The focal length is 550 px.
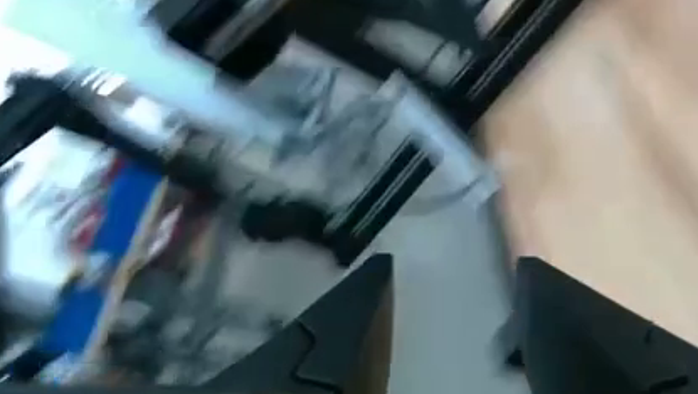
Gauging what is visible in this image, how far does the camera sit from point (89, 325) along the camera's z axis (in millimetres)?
3030

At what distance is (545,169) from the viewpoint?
1.420ft

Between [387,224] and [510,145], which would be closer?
[510,145]

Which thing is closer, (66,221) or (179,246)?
(179,246)

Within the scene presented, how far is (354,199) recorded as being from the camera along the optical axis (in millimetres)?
718

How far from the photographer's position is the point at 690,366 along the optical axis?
0.198ft

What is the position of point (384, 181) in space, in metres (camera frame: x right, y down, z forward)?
(0.046, -0.020, 0.691)

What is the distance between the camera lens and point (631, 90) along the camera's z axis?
1.231 feet

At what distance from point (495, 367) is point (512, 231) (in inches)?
4.33

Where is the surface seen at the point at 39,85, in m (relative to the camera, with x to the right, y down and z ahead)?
(-0.296, -0.108, 0.552)

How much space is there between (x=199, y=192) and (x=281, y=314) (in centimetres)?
298.4

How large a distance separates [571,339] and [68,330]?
331.1cm

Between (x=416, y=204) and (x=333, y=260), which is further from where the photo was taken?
(x=333, y=260)

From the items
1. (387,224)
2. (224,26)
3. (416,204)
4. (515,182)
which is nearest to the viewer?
(224,26)

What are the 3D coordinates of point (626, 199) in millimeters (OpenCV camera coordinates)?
(184, 2, 344)

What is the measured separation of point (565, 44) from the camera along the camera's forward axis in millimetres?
469

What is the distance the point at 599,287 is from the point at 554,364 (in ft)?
0.948

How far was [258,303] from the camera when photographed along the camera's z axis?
3531 millimetres

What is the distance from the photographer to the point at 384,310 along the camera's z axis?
0.085 meters

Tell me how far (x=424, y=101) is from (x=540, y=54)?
0.120m

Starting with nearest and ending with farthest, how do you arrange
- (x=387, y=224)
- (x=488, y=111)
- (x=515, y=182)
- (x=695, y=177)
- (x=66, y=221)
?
(x=695, y=177), (x=515, y=182), (x=488, y=111), (x=387, y=224), (x=66, y=221)

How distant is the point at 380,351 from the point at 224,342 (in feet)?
11.828

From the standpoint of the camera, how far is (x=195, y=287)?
135.23 inches
